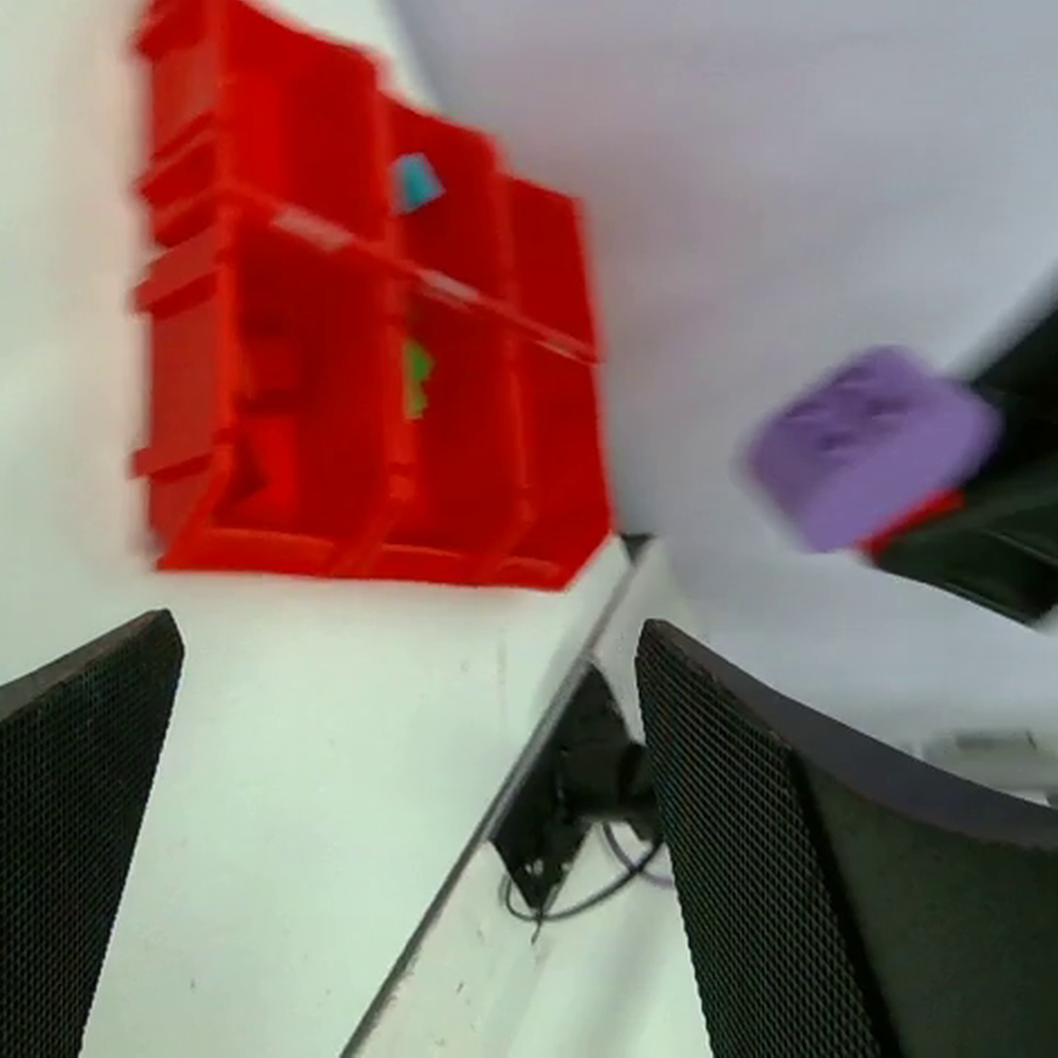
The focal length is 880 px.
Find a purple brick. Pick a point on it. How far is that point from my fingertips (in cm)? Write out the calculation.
Where the fingertips would meet: pixel (403, 630), depth ≈ 14.9 cm
Purple brick: pixel (882, 435), depth ≈ 23.8 cm
Ahead = object depth − fingertip depth = 23.8 − 14.9 = 8.9 cm
Right of the fingertips ≈ 12.7 cm
Down from the fingertips ≈ -4.2 cm
Straight-line distance = √(ahead² + right² + down²) = √(8.9² + 12.7² + (-4.2)²) = 16.1 cm
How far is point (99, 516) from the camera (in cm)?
43.1
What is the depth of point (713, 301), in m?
0.724
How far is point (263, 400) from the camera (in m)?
0.511
